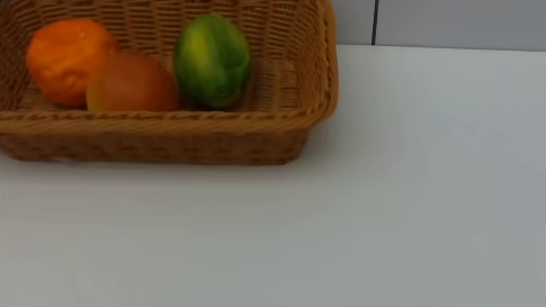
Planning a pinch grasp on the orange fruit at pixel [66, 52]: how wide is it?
~55 millimeters.

